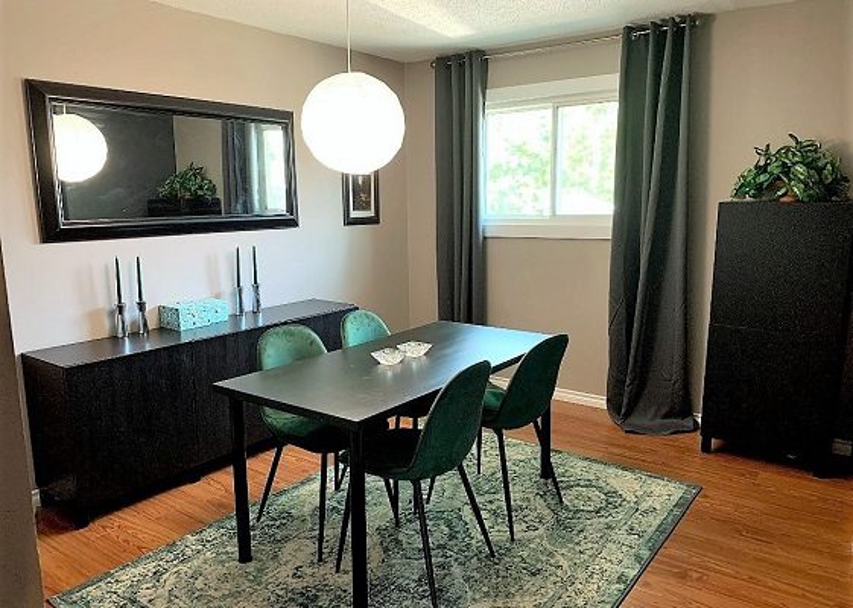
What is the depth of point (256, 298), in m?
3.975
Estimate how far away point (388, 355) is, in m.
2.780
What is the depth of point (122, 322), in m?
3.318
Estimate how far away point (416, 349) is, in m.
2.877
